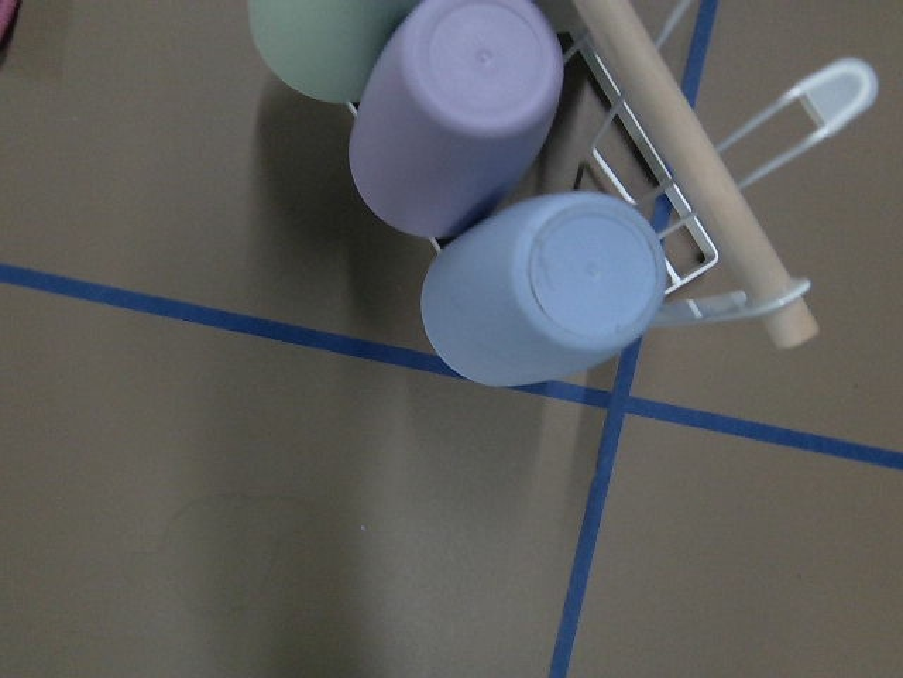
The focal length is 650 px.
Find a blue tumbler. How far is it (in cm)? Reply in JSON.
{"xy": [552, 290], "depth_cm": 19.7}
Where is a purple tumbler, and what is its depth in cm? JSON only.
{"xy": [453, 113], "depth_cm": 19.8}
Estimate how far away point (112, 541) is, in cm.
35.3
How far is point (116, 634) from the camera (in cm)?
35.2
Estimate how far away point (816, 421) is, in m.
0.371
